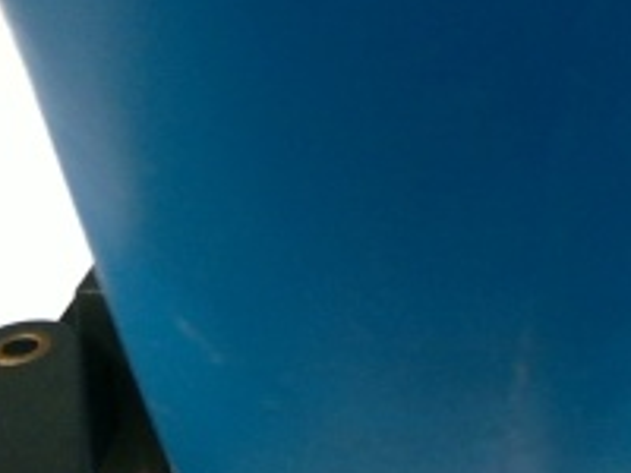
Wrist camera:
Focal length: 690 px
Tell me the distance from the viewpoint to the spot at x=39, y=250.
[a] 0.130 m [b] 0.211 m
b
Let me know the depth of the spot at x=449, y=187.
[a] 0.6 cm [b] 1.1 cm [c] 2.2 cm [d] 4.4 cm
d
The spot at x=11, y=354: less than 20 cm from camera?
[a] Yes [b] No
a
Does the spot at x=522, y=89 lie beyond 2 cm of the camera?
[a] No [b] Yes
b
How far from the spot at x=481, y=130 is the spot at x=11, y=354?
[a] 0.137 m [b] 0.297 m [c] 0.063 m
c
